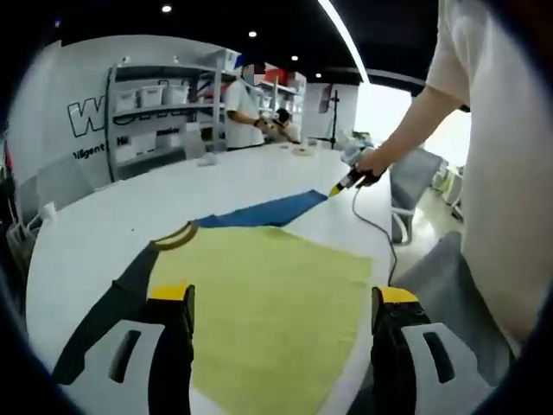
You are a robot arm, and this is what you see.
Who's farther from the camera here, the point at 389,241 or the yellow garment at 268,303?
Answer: The point at 389,241.
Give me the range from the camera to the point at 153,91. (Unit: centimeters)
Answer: 135 centimeters.
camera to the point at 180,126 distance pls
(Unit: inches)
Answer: 94 inches.
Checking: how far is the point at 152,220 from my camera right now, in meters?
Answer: 0.43 meters.
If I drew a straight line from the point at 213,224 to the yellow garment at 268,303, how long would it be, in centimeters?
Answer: 26 centimeters.
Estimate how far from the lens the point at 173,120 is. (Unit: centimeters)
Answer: 225 centimeters.
